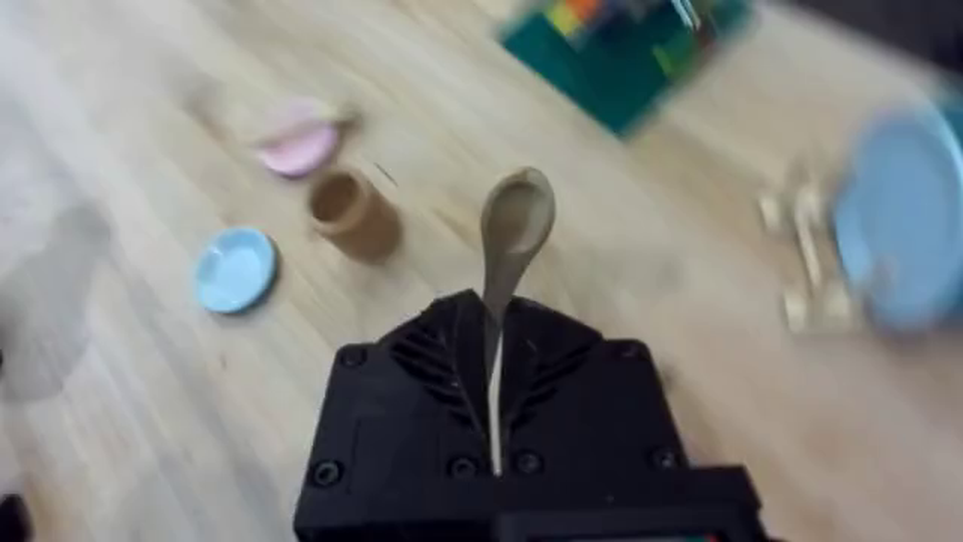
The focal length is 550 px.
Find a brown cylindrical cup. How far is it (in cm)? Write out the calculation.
Location: (355, 220)
Edge pixels: (318, 180), (390, 252)
Apparent size = √((390 - 318)² + (252 - 180)²) = 102 px
Actual size ≈ 8.2 cm
Distance = focal length · actual size / apparent size = 550 · 8.2 / 102 = 44.2 cm
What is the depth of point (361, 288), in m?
0.46
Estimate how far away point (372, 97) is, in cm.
52.1
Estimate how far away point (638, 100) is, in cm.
44.9
